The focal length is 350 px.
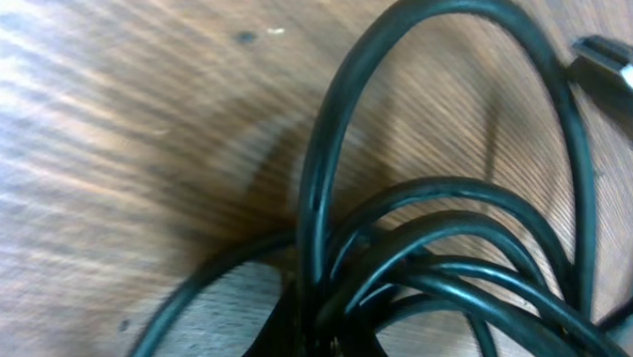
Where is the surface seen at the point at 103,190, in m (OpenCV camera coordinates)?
(-0.045, 0.003, 0.073)

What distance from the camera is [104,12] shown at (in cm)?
6.2

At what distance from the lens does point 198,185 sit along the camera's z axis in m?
0.083

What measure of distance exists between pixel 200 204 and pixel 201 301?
3.0 centimetres

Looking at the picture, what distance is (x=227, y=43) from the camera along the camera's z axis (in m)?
0.074

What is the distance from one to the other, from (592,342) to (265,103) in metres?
0.118

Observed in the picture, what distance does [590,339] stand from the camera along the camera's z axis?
0.102m

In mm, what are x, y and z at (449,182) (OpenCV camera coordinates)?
(43, 1, 111)

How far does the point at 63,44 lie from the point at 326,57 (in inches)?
2.10

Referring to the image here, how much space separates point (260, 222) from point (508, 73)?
9.9 cm

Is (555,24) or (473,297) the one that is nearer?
(473,297)

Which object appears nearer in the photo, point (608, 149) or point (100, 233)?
point (100, 233)

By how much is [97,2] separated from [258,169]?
47 millimetres

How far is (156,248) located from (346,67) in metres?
0.063

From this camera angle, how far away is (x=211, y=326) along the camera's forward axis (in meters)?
0.101

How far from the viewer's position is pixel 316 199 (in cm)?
8.0

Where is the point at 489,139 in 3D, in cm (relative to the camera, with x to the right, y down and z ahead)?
(6.5, -1.5, 12.9)

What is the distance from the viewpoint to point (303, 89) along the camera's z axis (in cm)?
8.6

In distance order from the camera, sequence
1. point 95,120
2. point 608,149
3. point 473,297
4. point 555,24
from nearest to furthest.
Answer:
point 95,120, point 473,297, point 555,24, point 608,149

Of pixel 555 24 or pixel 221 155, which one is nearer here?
pixel 221 155

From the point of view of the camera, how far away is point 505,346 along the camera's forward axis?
21.7 centimetres

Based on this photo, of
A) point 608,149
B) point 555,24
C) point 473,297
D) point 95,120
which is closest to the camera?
point 95,120

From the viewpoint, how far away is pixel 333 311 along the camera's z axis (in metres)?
0.079
